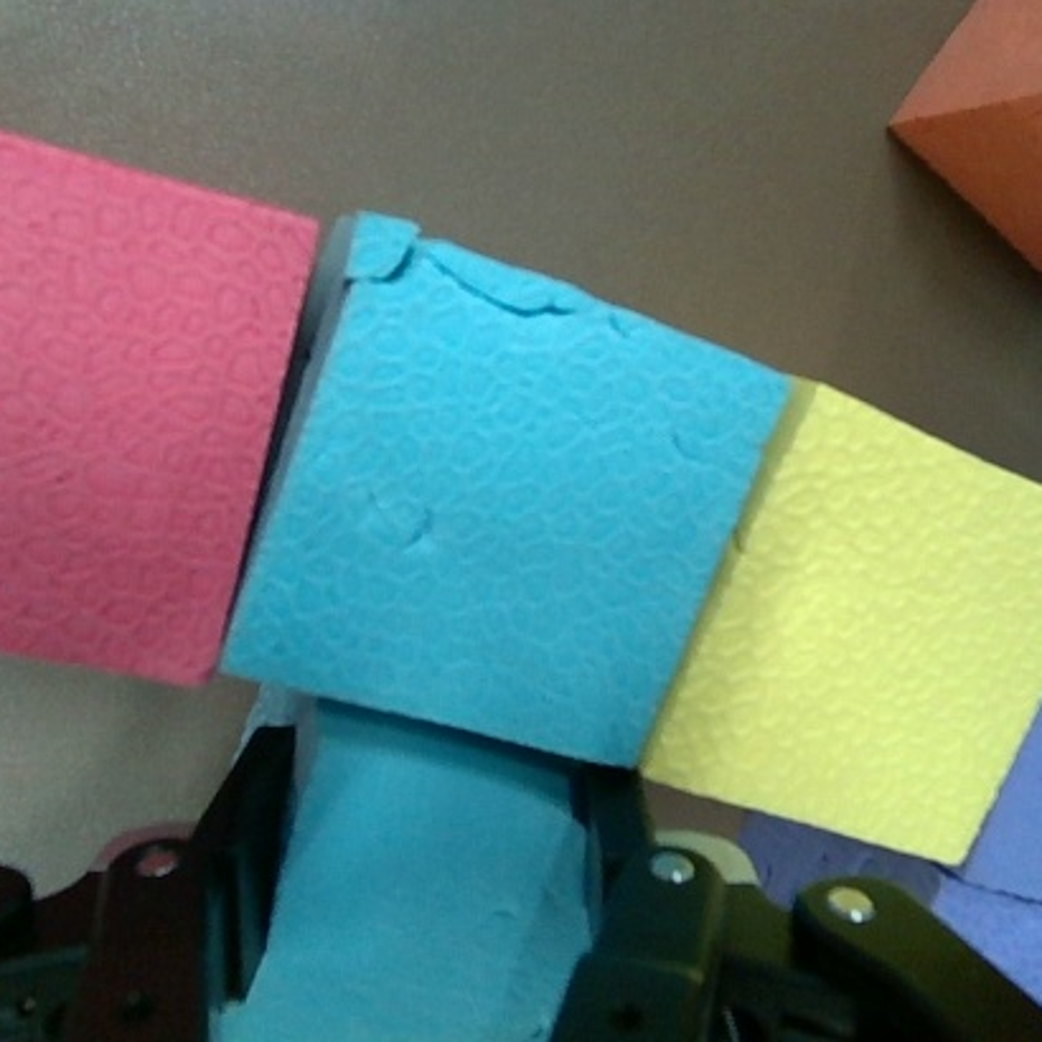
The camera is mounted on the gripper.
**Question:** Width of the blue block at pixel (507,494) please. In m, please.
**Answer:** about 0.057 m

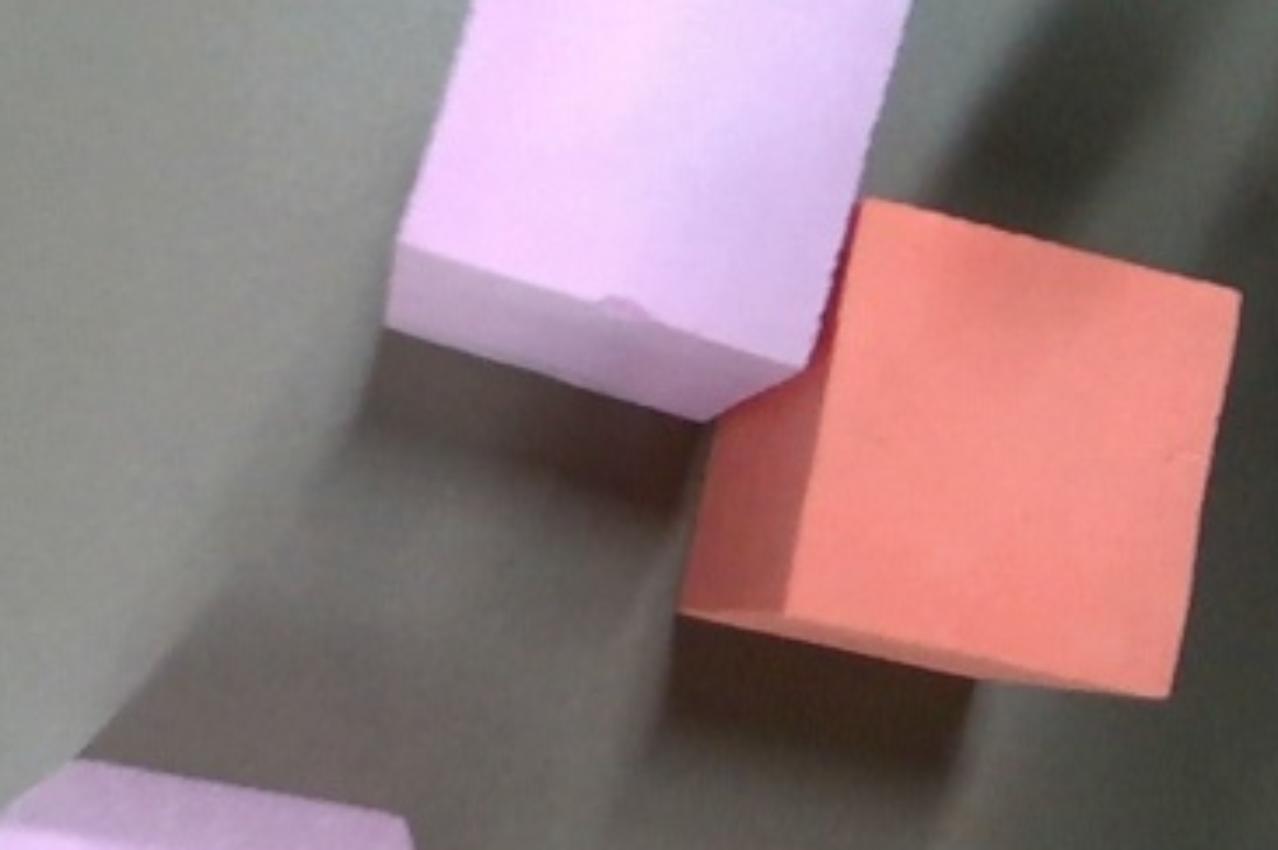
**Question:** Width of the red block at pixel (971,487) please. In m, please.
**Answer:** about 0.067 m

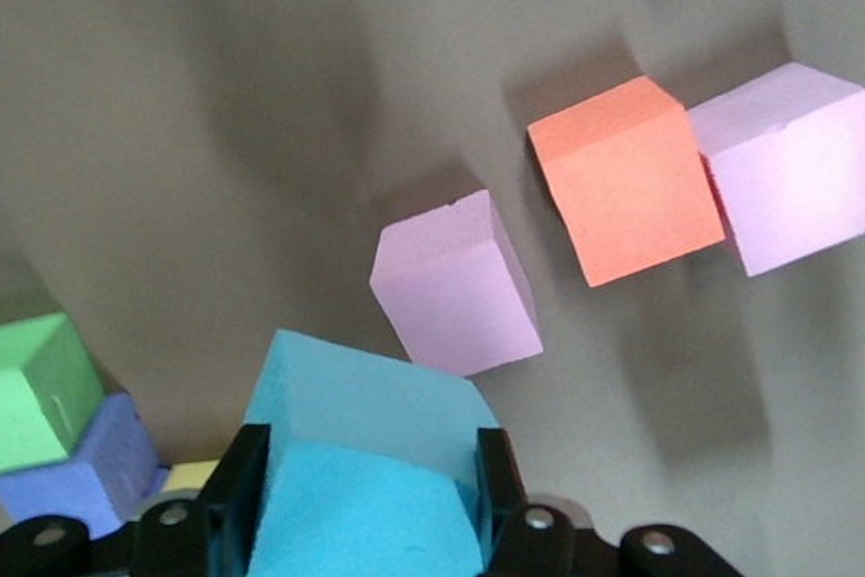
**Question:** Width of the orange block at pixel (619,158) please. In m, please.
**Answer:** about 0.057 m

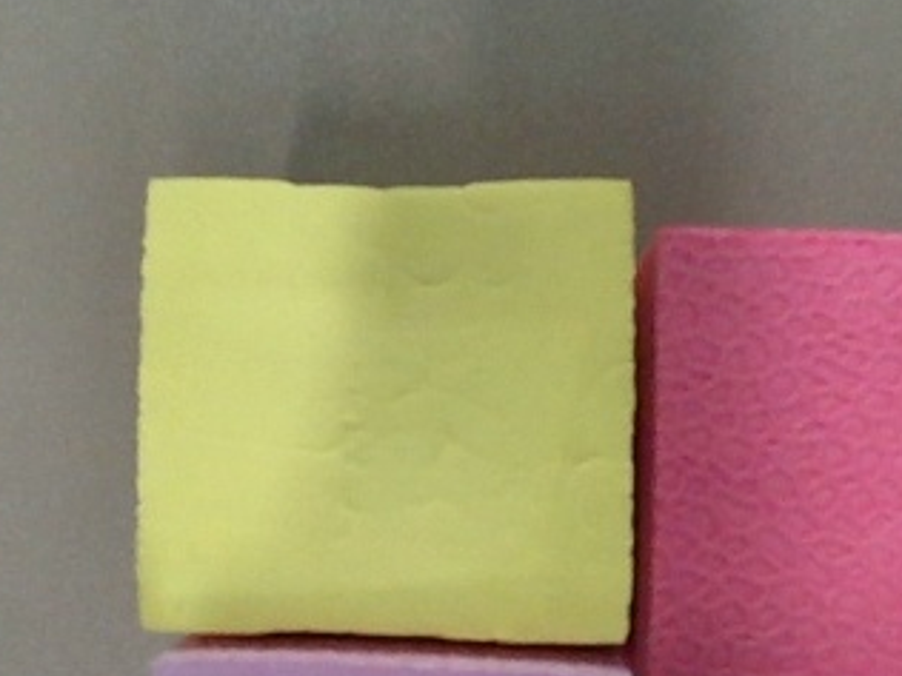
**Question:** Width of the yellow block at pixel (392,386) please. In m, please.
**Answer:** about 0.062 m

